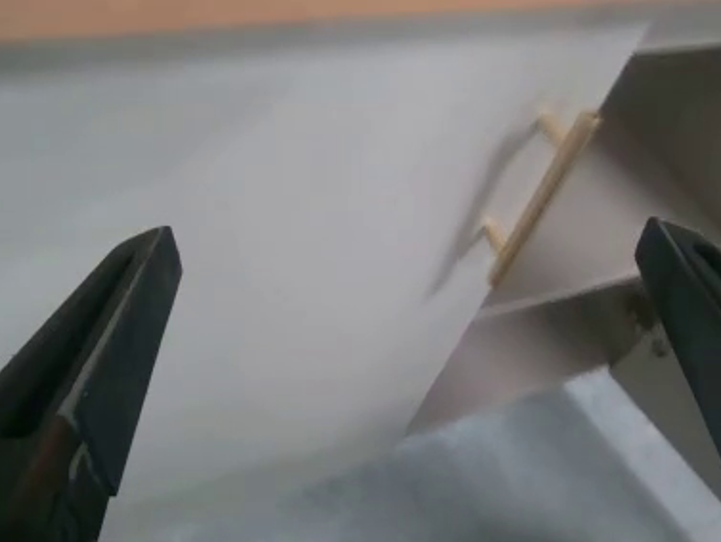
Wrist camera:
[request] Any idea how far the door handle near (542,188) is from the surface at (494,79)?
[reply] I'd say 0.096 m.
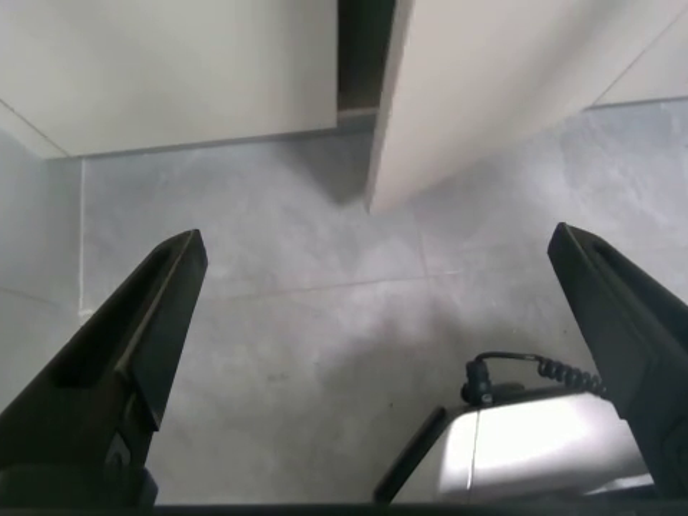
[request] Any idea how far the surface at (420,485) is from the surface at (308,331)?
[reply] I'd say 0.316 m.
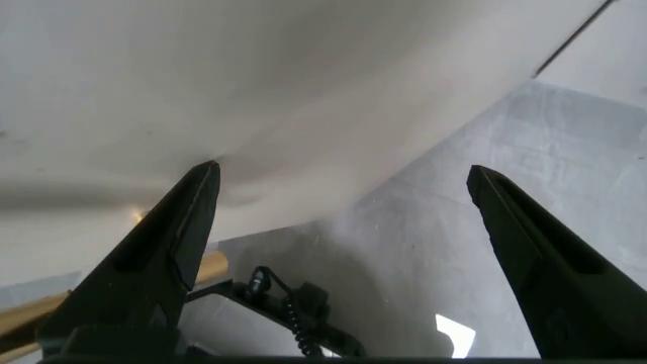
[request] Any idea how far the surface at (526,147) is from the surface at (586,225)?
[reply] I'd say 0.173 m.
